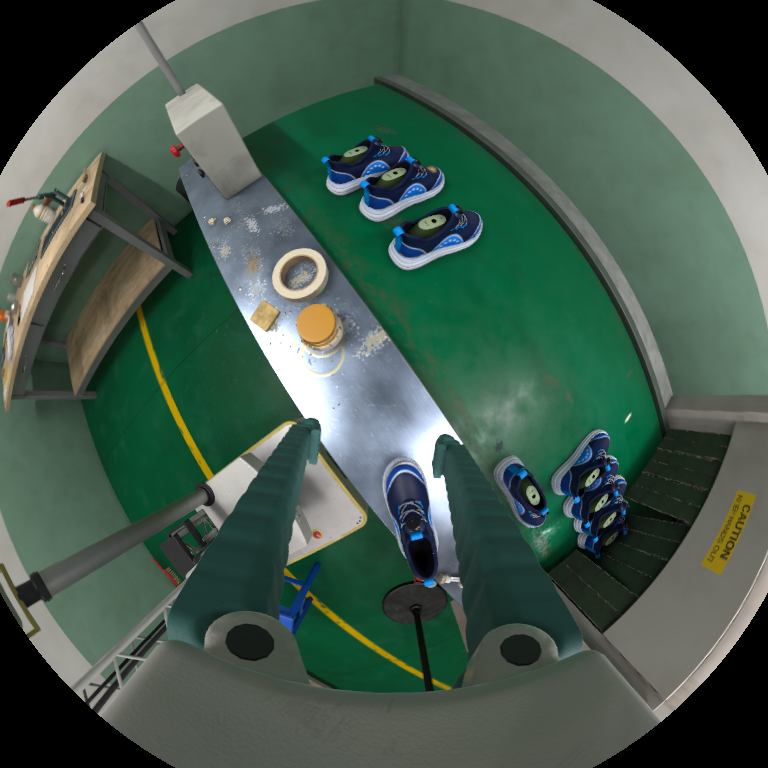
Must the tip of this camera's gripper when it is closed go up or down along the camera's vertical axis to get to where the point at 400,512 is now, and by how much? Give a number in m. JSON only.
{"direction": "down", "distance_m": 0.145}

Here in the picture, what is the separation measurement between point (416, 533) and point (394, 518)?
0.069 meters

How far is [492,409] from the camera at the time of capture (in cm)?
52.5

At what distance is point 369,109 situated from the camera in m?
0.552

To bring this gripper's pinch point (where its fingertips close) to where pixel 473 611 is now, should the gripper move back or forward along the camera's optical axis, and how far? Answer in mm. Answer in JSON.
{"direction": "back", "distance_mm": 233}

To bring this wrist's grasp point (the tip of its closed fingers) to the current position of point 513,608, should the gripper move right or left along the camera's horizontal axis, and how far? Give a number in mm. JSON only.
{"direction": "right", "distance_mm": 42}

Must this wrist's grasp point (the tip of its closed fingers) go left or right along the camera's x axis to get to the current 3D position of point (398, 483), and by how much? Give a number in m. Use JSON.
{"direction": "right", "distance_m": 0.032}

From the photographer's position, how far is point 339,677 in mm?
1161

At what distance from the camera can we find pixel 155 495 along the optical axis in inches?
47.10

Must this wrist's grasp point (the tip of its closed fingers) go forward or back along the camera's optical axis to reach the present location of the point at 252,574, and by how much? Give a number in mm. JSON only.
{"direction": "back", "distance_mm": 243}

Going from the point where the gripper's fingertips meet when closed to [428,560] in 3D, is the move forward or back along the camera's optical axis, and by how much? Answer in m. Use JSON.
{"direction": "forward", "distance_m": 0.125}

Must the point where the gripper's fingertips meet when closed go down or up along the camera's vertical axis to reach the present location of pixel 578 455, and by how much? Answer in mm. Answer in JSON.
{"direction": "down", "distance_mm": 100}

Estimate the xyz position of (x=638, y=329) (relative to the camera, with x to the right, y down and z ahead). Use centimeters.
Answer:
(77.8, -16.7, 52.5)

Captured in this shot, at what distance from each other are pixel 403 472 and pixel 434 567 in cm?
18.8

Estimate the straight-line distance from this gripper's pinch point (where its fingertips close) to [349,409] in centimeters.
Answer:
20.0

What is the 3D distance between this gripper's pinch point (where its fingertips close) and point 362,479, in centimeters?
21.9

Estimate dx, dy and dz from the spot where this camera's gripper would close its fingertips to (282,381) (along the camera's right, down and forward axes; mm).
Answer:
(-188, -77, 190)

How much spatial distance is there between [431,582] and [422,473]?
207 millimetres

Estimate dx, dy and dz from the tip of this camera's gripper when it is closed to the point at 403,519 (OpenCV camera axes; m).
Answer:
(0.040, 0.152, 0.103)

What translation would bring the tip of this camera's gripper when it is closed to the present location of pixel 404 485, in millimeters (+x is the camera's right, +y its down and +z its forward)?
(42, 99, 127)
